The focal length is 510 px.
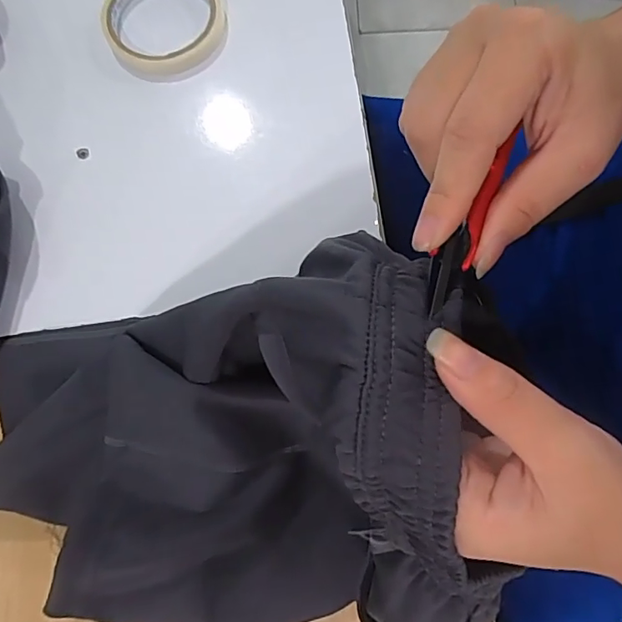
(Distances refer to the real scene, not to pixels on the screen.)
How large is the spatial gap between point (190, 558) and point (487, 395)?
0.21 metres

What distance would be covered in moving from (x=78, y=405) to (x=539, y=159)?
0.967ft

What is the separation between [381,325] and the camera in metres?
0.18

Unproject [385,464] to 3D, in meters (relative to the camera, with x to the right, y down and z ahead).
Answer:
(0.026, 0.052, 0.175)

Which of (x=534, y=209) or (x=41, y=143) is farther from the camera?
(x=41, y=143)

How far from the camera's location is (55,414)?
332 mm

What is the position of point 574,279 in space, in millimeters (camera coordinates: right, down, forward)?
(157, -19, 293)

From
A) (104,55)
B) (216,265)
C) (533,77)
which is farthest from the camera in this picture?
(104,55)

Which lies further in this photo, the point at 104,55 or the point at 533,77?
the point at 104,55

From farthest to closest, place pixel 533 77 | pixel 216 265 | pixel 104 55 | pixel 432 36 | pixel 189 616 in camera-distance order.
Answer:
pixel 432 36, pixel 104 55, pixel 216 265, pixel 189 616, pixel 533 77

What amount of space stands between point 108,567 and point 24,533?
0.355 feet

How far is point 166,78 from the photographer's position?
0.40m

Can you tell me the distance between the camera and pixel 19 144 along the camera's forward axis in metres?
0.40

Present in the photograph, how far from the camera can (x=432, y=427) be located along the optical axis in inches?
6.80

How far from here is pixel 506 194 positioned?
0.18 metres

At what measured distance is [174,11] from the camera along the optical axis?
418 millimetres

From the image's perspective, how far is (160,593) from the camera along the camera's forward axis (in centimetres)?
31.2

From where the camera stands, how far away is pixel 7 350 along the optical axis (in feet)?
1.20

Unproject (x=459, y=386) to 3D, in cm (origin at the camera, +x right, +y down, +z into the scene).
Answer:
(5.1, 2.6, 17.2)

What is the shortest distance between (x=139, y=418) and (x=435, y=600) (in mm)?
183

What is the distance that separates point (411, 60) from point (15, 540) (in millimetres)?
1253

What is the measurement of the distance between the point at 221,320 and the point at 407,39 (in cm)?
123.8

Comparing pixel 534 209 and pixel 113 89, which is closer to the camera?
pixel 534 209
